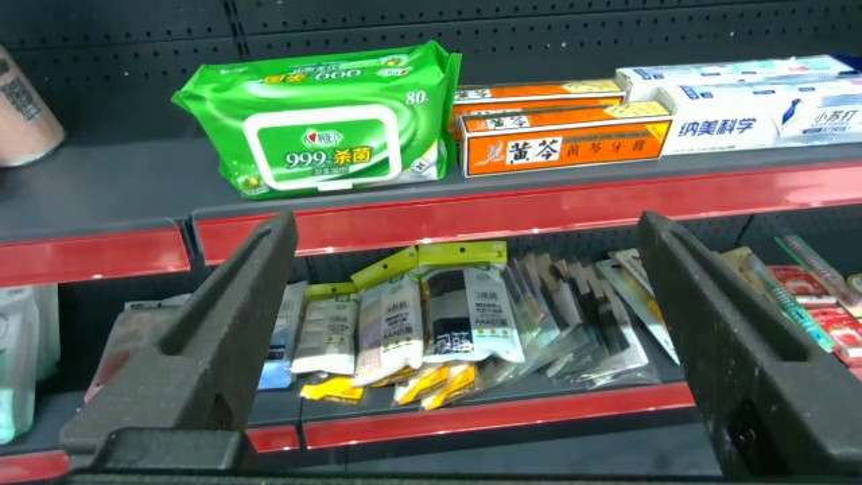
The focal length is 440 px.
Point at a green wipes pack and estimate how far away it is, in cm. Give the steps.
Location: (325, 121)
Edges: (314, 56), (328, 190)
Size in the image = sqrt((328 - 314)^2 + (190 - 56)^2) = 135 px
True size ≈ 11.5 cm
Depth = focal length * true size / size in the image = 440 * 11.5 / 135 = 37.5 cm
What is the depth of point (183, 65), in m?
0.581
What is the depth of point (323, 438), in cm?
76.6
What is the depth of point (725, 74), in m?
0.456
